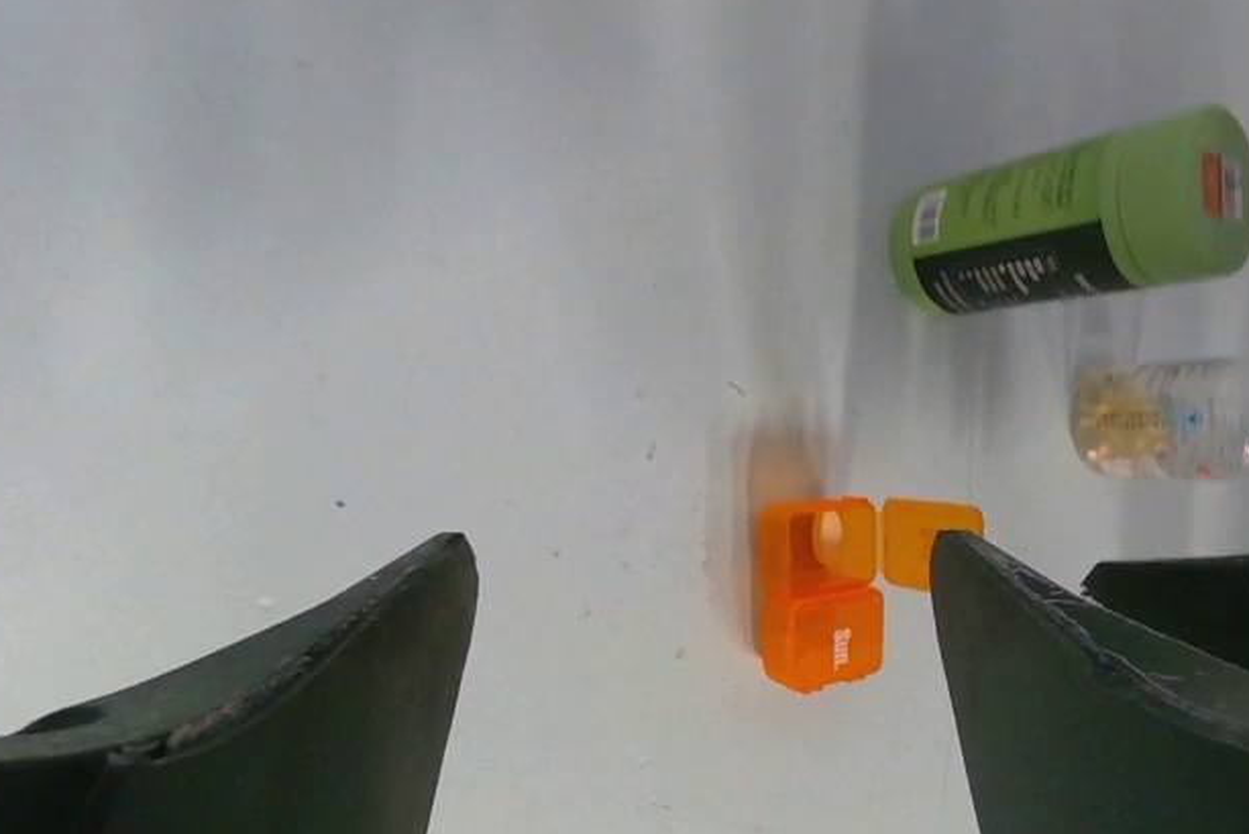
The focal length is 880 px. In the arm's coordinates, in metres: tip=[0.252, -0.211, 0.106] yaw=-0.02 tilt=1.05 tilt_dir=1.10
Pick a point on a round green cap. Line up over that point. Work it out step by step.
Round green cap: at (1182, 166)
Spot straight below the gripper: (477, 528)
Error right in the image ≈ 0.160 m
Error up in the image ≈ 0.099 m
Image right, in the arm's axes = (cos(yaw), sin(yaw)) = (cos(-0.02), sin(-0.02)) = (1.000, -0.020)
Image up, in the arm's axes = (-sin(yaw), cos(yaw)) = (0.020, 1.000)
Move = error right × image right + error up × image up = 0.160 × (1.000, -0.020) + 0.099 × (0.020, 1.000) = (0.162, 0.096) m
Goal = tip + move = (0.252, -0.211) + (0.162, 0.096) = (0.414, -0.115) m
Length of the move = √(0.162² + 0.096²) = 0.188 m
Lined up before the move (within 0.02 m)? 0.188 ≥ 0.02, so no
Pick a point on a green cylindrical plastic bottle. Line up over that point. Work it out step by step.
Green cylindrical plastic bottle: at (1121, 213)
Spot straight below the gripper: (477, 528)
Error right in the image ≈ 0.157 m
Error up in the image ≈ 0.089 m
Image right, in the arm's axes = (cos(yaw), sin(yaw)) = (cos(-0.02), sin(-0.02)) = (1.000, -0.020)
Image up, in the arm's axes = (-sin(yaw), cos(yaw)) = (0.020, 1.000)
Move = error right × image right + error up × image up = 0.157 × (1.000, -0.020) + 0.089 × (0.020, 1.000) = (0.159, 0.086) m
Goal = tip + move = (0.252, -0.211) + (0.159, 0.086) = (0.411, -0.125) m
Length of the move = √(0.159² + 0.086²) = 0.181 m
Lined up before the move (within 0.02 m)? 0.181 ≥ 0.02, so no
